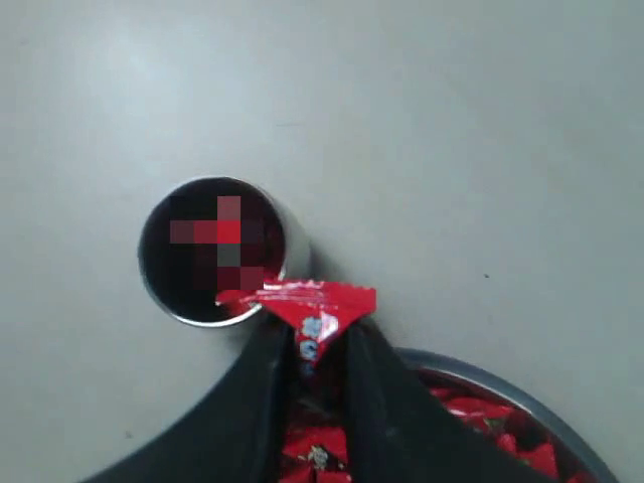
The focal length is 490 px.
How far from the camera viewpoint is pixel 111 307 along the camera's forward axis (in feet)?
0.954

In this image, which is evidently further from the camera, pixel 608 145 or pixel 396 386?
pixel 608 145

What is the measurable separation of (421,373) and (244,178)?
0.489 ft

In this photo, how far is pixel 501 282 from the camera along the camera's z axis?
0.271 m

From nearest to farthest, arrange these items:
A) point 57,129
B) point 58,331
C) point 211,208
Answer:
point 211,208, point 58,331, point 57,129

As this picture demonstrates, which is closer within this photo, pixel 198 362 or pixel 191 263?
pixel 191 263

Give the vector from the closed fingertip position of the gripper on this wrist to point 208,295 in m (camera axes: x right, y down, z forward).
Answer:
(-0.055, 0.006, 0.127)

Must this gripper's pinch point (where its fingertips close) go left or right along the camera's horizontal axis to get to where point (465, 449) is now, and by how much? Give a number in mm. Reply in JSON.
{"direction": "right", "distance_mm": 20}

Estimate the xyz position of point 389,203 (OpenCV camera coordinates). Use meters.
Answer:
(0.040, -0.009, 0.287)

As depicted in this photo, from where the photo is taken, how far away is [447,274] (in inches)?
10.84

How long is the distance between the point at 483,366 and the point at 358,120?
0.155m

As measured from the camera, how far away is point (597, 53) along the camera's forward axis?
0.292m

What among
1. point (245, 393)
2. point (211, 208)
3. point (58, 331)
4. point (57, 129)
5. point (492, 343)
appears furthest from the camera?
point (57, 129)

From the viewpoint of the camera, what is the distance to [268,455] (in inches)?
2.82

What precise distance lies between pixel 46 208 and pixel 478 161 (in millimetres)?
262

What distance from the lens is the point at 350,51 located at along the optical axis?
30.8cm

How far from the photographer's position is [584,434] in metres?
0.253

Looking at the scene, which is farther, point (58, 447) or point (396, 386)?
point (58, 447)

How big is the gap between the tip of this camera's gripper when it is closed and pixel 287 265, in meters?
0.087

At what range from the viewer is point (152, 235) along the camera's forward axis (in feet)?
0.726

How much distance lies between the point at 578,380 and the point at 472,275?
0.074 m

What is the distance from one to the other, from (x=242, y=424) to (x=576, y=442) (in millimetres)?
203

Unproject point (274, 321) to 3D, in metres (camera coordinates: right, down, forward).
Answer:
(-0.010, 0.023, 0.111)

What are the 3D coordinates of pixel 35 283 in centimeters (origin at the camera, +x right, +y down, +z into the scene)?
(-17.0, 3.8, 29.9)

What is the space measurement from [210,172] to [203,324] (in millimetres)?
122

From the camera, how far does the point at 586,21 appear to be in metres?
0.296

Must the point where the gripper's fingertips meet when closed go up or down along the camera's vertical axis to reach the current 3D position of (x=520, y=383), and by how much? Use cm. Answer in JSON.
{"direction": "down", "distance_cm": 5.4}
